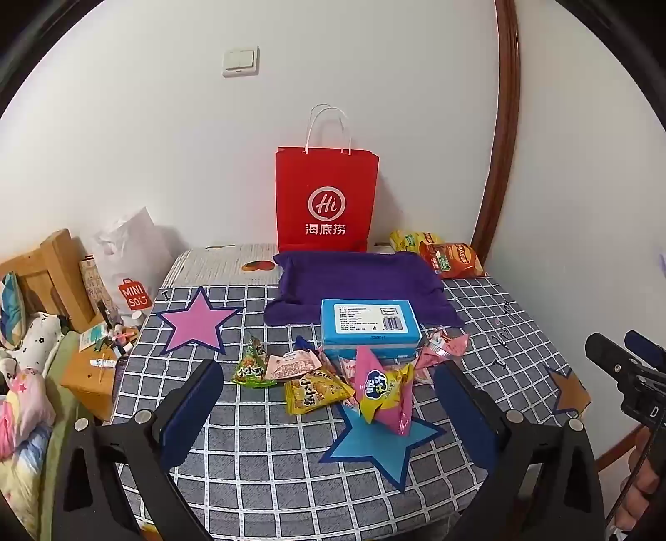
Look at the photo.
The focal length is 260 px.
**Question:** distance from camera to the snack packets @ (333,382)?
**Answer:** Somewhere near 315mm.

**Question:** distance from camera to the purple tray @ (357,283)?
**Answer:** Somewhere near 575mm.

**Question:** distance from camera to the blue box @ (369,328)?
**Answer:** Somewhere near 386mm.

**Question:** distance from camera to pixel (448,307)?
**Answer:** Somewhere near 472mm.

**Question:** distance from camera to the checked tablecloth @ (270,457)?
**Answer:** Somewhere near 261mm.

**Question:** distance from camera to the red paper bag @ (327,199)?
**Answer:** Somewhere near 548mm.

